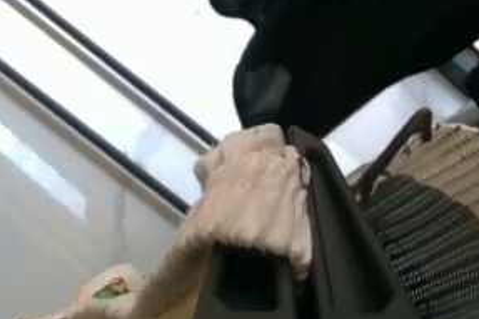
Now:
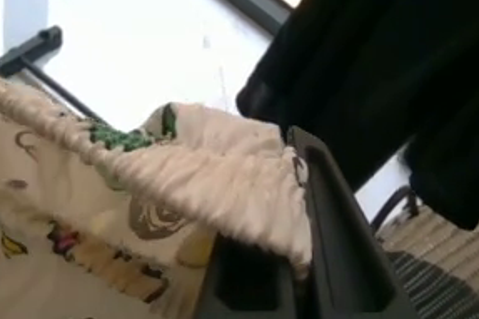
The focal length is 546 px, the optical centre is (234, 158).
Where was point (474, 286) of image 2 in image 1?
[478, 212]
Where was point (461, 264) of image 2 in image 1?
[466, 189]
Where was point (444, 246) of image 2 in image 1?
[451, 170]
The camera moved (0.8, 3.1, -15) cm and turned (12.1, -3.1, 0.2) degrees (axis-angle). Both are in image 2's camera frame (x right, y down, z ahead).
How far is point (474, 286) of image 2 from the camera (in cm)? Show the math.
In image 1: (478, 212)
Lens distortion: small
Corrected for the turn = (478, 212) rotated by (-12.1, 3.1, -0.2) degrees = (527, 335)
Shift in x = 527 - 474 = 53 px
Pixels from centre = 527 - 234 = 293 px
Depth = (focal length * move right - pixels from centre * move ahead) / shift = (546 * 0.8 - 293 * (-15)) / 53 = (436.8 - (-4395)) / 53 = 4831.8 / 53 = 91.2 cm
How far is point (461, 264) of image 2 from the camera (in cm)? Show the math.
In image 1: (466, 189)
Lens distortion: small
Corrected for the turn = (466, 189) rotated by (-12.1, 3.1, -0.2) degrees = (511, 309)
Shift in x = 511 - 461 = 50 px
Pixels from centre = 511 - 234 = 277 px
Depth = (focal length * move right - pixels from centre * move ahead) / shift = (546 * 0.8 - 277 * (-15)) / 50 = (436.8 - (-4155)) / 50 = 4591.8 / 50 = 91.8 cm
